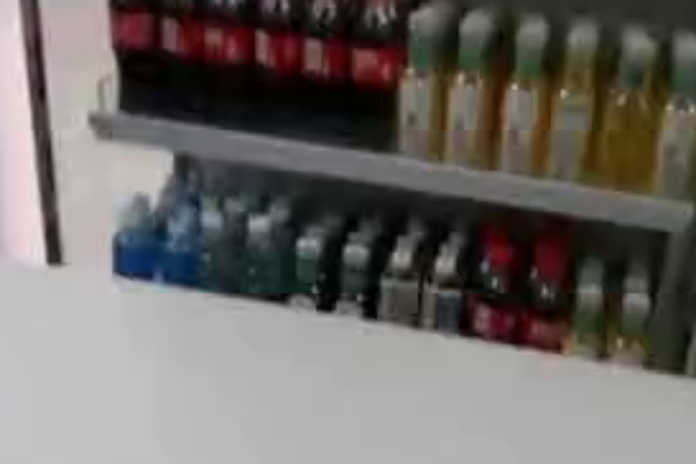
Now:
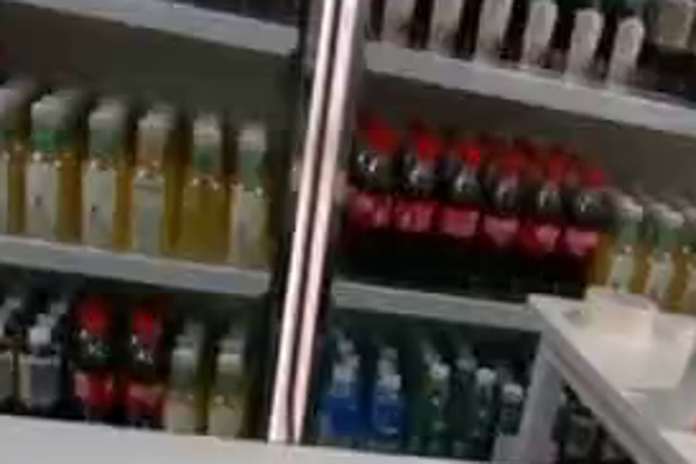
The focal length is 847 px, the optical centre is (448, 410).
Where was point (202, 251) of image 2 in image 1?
[623, 178]
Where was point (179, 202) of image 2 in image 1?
[602, 124]
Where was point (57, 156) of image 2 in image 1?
[480, 77]
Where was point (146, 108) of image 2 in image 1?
[570, 22]
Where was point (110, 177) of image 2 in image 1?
[532, 97]
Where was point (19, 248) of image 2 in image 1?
[433, 174]
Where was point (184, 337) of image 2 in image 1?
[589, 274]
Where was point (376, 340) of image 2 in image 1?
out of view
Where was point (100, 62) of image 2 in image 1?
out of view
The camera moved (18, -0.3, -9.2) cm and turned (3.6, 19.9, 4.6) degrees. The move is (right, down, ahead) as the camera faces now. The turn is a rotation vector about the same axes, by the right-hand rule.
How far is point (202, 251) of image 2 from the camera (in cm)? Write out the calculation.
Same point in image 1: (623, 178)
Lens distortion: small
Without the rotation = (623, 178) rotated by (-3.6, -19.9, -4.6) degrees = (309, 235)
Disparity in x = 309 - 202 = 107 px
Pixels from centre = 309 - 448 = -139 px
Depth = (focal length * move right - pixels from centre * move ahead) / disparity = (847 * 18 - (-139) * (-9.2)) / 107 = (15246 - 1278.8) / 107 = 13967.2 / 107 = 130.5 cm
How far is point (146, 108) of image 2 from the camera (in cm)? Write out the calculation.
Same point in image 1: (570, 22)
Lens distortion: small
Without the rotation = (570, 22) rotated by (-3.6, -19.9, -4.6) degrees = (244, 83)
Disparity in x = 244 - 146 = 98 px
Pixels from centre = 244 - 448 = -204 px
Depth = (focal length * move right - pixels from centre * move ahead) / disparity = (847 * 18 - (-204) * (-9.2)) / 98 = (15246 - 1876.8) / 98 = 13369.2 / 98 = 136.4 cm
